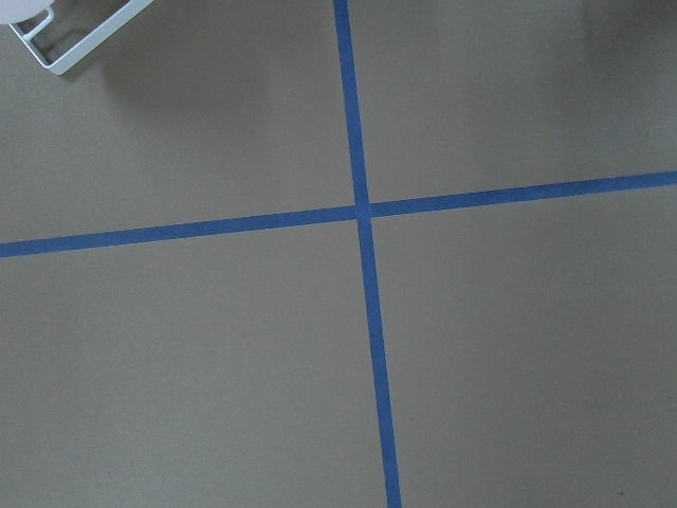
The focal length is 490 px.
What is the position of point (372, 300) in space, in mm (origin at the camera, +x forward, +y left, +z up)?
(346, -24, -30)

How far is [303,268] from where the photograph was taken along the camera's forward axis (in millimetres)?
347

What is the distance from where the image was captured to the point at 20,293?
1.142 ft

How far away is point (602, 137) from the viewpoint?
344 mm

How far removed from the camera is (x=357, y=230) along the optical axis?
0.346 meters

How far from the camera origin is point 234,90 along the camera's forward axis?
0.345m

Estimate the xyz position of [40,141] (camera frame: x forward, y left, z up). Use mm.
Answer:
(346, 211, 82)

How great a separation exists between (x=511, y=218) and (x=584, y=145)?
7.2 centimetres

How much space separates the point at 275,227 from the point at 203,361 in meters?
0.108

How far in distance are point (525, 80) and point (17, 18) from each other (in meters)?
0.312

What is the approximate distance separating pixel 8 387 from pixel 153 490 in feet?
0.416

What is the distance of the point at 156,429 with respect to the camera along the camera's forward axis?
0.349 metres

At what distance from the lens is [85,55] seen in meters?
0.345

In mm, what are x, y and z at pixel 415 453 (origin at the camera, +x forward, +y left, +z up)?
(348, -54, -139)

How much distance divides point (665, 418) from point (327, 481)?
9.58 inches

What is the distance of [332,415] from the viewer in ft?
1.141

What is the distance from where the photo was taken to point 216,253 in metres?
0.347

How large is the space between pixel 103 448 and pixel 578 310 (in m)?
0.350
